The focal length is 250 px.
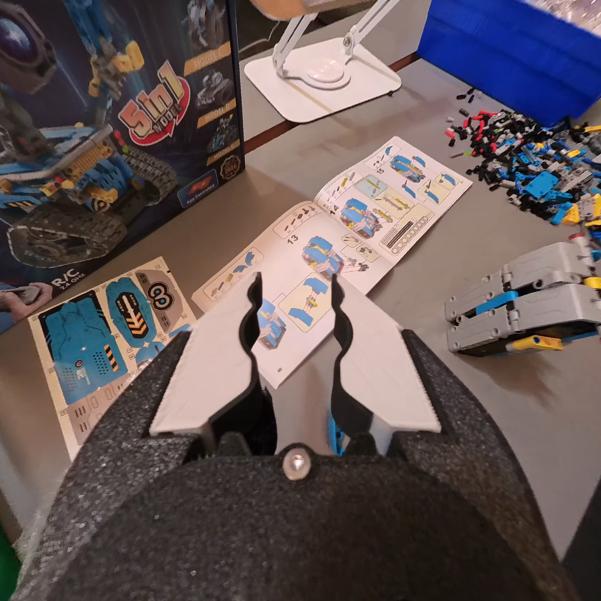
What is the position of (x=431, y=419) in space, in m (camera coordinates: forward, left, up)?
(0.064, -0.033, -0.030)

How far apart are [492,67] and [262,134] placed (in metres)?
0.38

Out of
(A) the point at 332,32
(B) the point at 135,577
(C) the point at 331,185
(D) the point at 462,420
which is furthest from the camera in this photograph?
(A) the point at 332,32

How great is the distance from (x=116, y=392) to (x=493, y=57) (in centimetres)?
66.9

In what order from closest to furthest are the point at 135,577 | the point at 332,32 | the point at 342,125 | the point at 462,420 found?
the point at 135,577 → the point at 462,420 → the point at 342,125 → the point at 332,32

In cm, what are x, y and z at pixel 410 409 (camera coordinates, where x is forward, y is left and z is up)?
(6.6, -2.9, -2.9)

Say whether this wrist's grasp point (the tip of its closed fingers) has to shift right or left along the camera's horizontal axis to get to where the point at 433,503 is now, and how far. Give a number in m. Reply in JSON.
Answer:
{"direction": "right", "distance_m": 0.024}

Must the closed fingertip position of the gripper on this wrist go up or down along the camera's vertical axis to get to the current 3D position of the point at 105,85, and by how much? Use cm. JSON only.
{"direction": "up", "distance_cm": 12.6}

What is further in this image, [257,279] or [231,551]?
[257,279]

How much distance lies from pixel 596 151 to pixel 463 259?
0.32m

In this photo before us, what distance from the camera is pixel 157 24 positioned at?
0.531 feet

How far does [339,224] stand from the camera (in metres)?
0.30

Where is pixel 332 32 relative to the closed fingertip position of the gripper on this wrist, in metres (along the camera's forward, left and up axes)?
(0.319, -0.059, 0.488)

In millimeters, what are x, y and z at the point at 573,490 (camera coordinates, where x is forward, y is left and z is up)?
(213, -231, -161)

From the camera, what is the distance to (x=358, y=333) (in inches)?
3.63

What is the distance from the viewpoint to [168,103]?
0.20 metres

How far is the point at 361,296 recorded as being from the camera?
11.3 centimetres

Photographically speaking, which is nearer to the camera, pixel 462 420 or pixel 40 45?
pixel 462 420

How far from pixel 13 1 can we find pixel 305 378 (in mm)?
281

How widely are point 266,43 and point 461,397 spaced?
2270 mm

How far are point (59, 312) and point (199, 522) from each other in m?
0.29

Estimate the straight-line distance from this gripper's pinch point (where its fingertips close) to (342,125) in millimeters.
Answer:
338

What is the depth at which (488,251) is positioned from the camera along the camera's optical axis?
0.996 feet

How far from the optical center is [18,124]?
147mm

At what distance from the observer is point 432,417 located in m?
0.06

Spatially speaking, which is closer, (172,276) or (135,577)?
(135,577)

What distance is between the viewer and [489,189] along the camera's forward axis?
34.1cm
